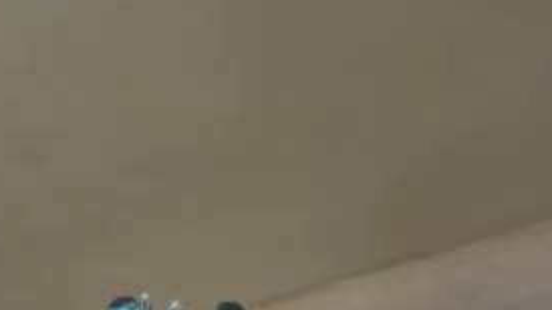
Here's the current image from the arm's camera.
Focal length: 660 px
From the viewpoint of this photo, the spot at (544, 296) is 25.8 inches away.
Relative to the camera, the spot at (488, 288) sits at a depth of 26.8 inches.
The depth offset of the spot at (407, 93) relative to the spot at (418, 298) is -4.1 inches.
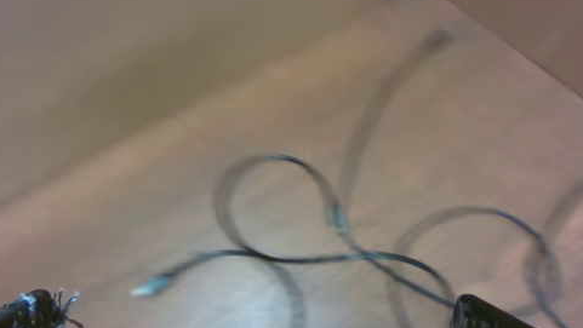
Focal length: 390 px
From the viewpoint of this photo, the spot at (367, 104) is 20.3 inches away.
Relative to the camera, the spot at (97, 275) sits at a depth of 16.4 inches.
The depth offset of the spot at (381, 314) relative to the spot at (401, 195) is -2.4 inches.
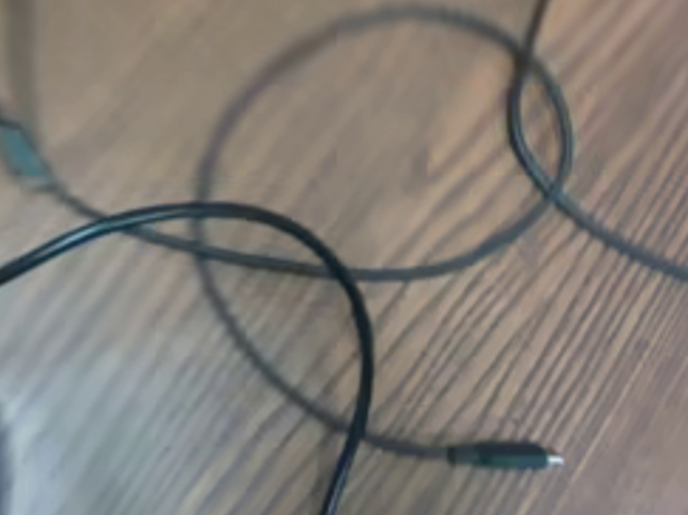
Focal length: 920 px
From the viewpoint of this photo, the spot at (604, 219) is 15.5 inches away.
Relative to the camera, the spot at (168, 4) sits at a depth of 15.2 inches.
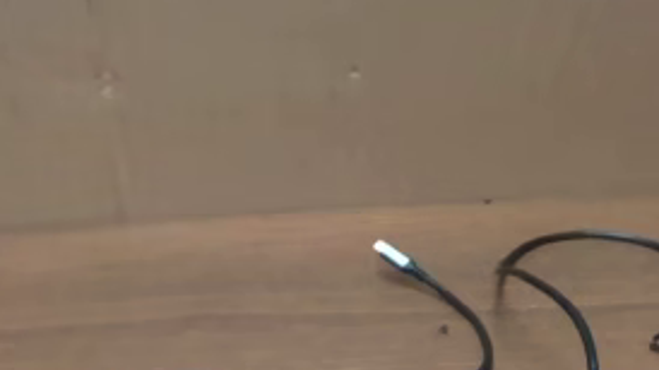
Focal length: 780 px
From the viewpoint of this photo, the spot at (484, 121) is 24.2 inches away.
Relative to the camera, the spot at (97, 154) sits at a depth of 24.6 inches.
